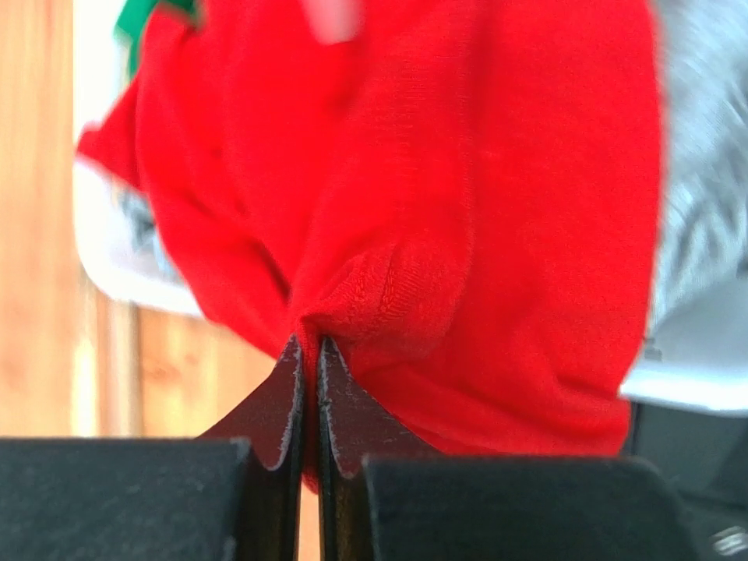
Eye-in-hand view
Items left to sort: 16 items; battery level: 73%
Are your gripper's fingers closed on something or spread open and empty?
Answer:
They are closed on a piece of cloth.
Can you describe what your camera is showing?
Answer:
A dark two-fingered gripper is pinching a bright red cloth above a white container holding grey fabric, with a wooden surface to the left.
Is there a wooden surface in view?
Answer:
Yes, a wooden surface is visible on the left side.
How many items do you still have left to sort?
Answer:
16 items
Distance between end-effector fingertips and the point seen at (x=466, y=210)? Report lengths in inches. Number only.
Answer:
2.5
